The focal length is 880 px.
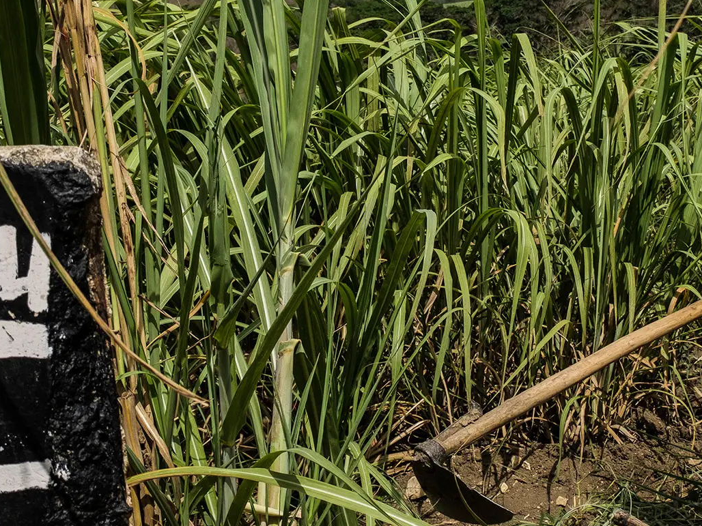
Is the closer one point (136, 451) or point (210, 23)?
point (136, 451)

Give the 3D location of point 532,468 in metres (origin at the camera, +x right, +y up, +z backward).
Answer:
(0.47, -0.53, -2.25)

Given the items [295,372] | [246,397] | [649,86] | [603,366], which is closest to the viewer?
[246,397]

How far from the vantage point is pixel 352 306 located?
3.68ft

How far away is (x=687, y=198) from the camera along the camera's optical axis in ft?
7.43

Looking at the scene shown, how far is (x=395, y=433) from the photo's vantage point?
89.7 inches

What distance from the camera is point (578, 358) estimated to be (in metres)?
2.26

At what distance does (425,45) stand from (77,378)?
5.95ft

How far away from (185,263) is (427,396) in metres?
1.04

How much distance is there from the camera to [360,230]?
4.46ft

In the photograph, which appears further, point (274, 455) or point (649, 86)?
point (649, 86)

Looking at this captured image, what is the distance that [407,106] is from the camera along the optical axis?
7.07 ft

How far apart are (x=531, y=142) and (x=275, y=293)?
4.70 ft

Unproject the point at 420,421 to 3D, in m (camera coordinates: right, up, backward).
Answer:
(0.17, -0.39, -2.21)

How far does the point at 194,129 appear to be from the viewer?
1938 millimetres

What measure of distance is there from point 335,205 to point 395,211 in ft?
0.50

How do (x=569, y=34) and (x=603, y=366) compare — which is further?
(x=569, y=34)

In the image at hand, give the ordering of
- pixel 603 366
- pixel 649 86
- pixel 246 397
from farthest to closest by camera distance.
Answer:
pixel 649 86 > pixel 603 366 > pixel 246 397

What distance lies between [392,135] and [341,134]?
21cm

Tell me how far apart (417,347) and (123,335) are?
1.15 m

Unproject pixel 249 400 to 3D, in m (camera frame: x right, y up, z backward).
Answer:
(-0.10, -0.14, -0.96)

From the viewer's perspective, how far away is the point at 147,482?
105cm

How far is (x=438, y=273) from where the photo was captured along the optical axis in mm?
2179
